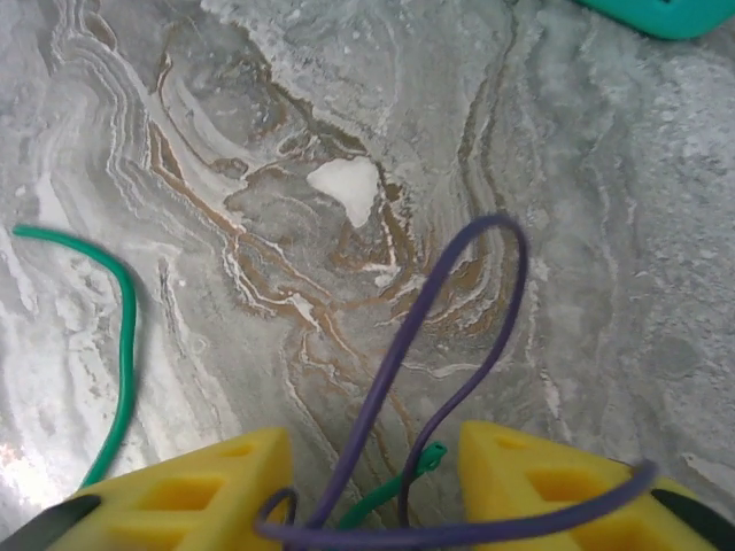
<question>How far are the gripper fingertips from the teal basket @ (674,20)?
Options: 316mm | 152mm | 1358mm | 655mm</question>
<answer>152mm</answer>
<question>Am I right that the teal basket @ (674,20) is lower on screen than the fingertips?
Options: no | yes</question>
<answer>no</answer>
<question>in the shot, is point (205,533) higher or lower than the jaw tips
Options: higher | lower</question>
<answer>lower</answer>
